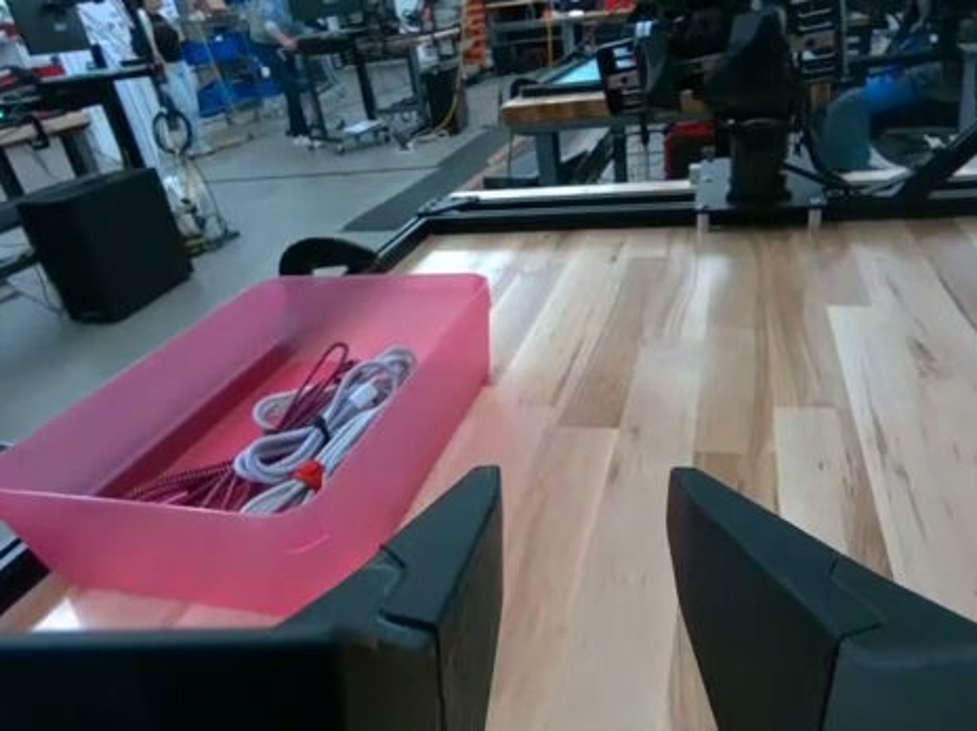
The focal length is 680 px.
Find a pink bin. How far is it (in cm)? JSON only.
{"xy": [160, 423], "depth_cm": 42.1}
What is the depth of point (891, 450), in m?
0.348
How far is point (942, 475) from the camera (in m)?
0.328
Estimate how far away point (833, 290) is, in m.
0.521
